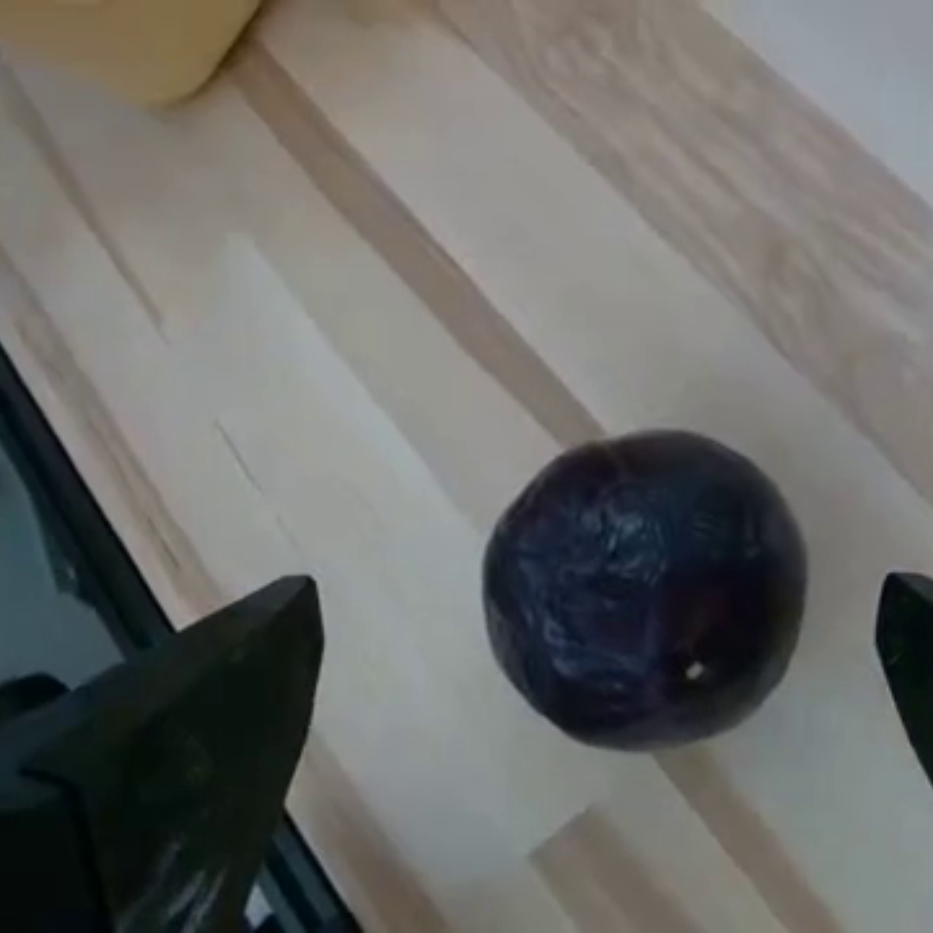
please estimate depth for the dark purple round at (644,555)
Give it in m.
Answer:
Approximately 0.155 m
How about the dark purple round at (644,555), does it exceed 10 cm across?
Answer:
No
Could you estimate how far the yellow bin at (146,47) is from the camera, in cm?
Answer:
Approximately 24.1 cm
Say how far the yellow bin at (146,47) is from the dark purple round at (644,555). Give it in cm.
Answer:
Approximately 20.9 cm
